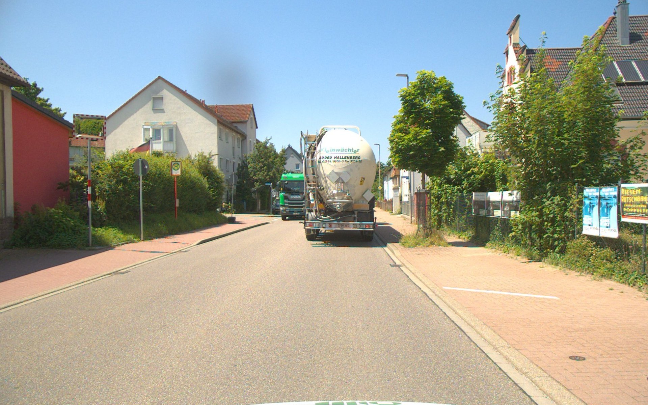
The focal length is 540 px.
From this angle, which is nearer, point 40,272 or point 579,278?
point 579,278

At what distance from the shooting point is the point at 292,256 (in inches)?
592

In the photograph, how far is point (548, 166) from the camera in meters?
12.5

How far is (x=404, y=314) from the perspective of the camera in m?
7.48

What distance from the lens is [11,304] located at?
3.67m

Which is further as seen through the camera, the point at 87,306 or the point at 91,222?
the point at 91,222

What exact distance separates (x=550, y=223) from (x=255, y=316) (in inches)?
308

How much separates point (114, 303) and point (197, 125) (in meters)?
43.9

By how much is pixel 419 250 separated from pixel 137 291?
8627 mm

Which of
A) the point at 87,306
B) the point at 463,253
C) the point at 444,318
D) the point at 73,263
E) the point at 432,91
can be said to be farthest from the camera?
the point at 432,91

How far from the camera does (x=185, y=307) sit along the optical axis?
7.88 m

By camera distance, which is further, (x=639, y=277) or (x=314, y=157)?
(x=314, y=157)

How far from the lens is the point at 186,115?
166 ft

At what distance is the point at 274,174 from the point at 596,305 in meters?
46.4

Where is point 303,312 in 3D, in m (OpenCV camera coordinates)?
(-0.36, 1.49, 7.53)

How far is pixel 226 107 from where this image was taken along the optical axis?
6398cm

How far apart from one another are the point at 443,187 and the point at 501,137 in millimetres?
8958

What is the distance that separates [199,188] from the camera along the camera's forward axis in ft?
97.3

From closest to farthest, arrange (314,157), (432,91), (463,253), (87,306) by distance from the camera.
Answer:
(87,306)
(463,253)
(432,91)
(314,157)

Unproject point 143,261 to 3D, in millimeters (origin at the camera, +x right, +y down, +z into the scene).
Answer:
(-4999, 1584, 14636)

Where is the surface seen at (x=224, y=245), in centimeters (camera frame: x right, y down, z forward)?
(-367, 156, 1912)

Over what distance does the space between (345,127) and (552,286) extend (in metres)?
10.6

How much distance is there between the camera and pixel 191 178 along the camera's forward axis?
28272 millimetres
